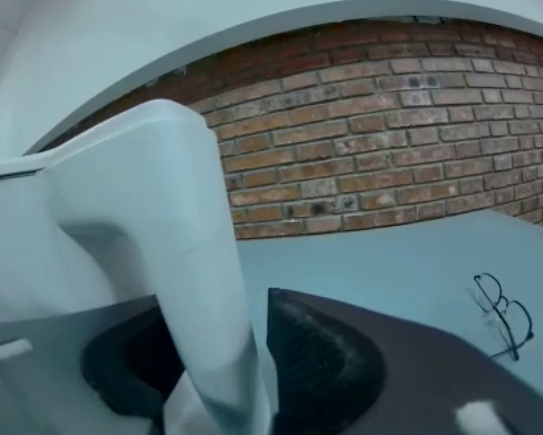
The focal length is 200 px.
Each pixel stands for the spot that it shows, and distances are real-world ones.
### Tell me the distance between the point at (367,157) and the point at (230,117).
46.7 centimetres

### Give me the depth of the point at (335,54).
51.9 centimetres

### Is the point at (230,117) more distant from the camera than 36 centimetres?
yep

